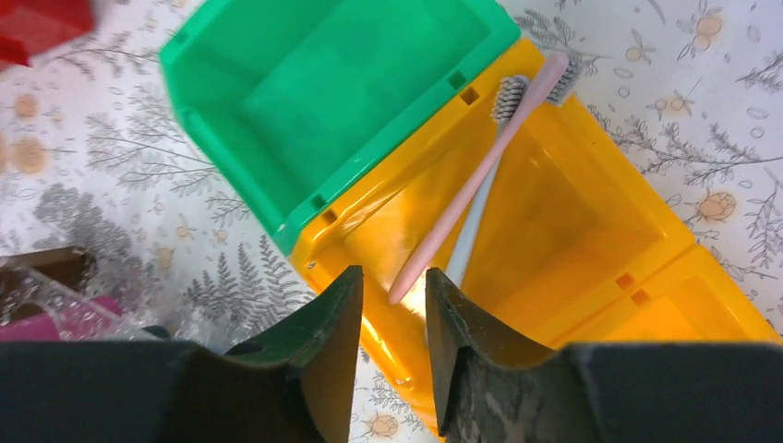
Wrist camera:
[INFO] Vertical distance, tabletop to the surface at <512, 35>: 3.1 inches
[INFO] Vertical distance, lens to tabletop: 10.6 inches
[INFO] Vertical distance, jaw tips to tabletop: 4.9 inches
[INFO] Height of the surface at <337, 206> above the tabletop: 3.1 inches
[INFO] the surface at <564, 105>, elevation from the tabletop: 3.1 inches
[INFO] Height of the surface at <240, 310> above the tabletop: 0.0 inches
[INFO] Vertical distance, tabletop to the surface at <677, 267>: 3.1 inches
